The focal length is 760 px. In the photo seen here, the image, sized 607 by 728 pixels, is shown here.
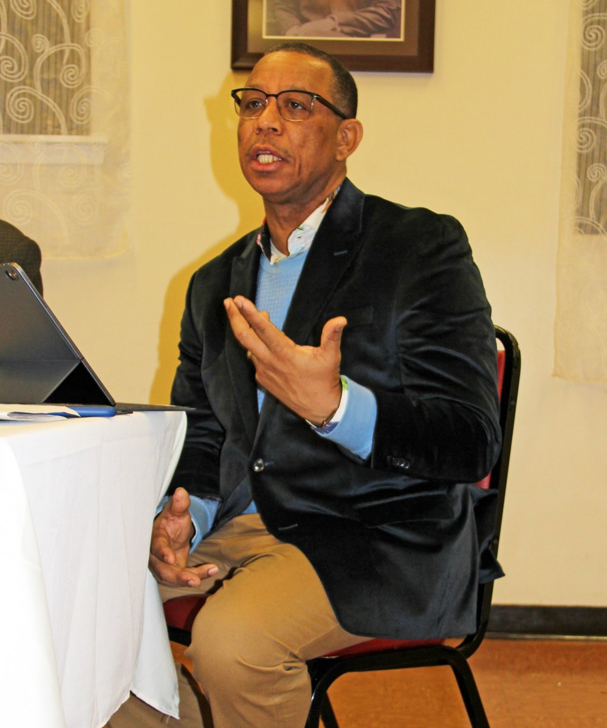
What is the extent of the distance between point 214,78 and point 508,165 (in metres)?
0.97

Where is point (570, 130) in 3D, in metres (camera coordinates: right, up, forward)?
(0.82, 0.71, 2.33)

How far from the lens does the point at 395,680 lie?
2.07 meters

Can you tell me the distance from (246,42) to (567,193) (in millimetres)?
1089

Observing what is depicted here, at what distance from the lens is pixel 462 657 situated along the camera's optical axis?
1.20m

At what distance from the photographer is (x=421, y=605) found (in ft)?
3.67

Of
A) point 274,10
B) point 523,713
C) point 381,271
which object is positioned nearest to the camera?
point 381,271

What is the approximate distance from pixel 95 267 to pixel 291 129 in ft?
3.91

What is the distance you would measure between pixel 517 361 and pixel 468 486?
0.78 feet

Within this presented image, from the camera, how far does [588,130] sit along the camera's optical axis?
91.0 inches

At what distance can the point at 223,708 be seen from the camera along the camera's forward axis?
1.02 m

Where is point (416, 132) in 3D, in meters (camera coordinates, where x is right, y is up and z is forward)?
(0.36, 0.73, 2.41)

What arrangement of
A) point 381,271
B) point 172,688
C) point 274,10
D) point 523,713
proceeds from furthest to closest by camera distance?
point 274,10, point 523,713, point 381,271, point 172,688

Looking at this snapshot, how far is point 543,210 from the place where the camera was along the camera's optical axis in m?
2.41

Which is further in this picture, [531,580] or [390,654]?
[531,580]

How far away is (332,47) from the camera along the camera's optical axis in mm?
2352

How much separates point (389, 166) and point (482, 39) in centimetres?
48

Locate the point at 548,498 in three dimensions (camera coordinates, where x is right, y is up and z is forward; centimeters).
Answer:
(79, -43, 245)

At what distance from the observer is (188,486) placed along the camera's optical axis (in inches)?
56.2

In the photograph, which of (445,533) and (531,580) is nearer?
(445,533)

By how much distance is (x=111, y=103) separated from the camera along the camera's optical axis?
7.64ft

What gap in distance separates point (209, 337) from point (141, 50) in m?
1.35
